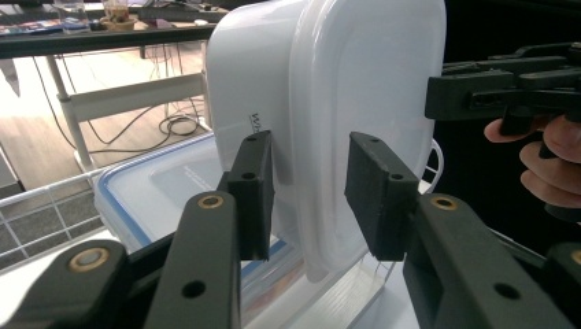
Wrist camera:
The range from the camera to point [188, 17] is 126 centimetres.
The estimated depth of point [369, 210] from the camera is 9 centimetres.
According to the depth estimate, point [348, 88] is 14 centimetres from the camera.
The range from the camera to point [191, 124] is 206 centimetres.
